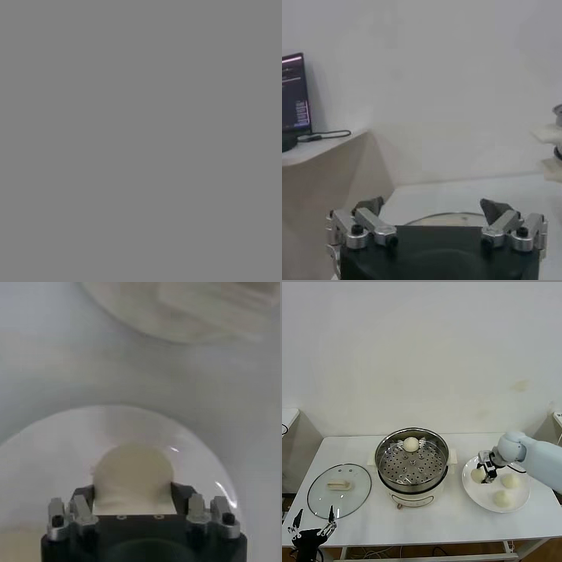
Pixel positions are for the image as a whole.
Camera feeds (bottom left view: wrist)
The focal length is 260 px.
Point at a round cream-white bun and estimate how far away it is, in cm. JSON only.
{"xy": [132, 475], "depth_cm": 22.6}
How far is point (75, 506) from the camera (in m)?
0.17
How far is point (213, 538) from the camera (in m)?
0.15
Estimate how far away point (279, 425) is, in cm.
33.8
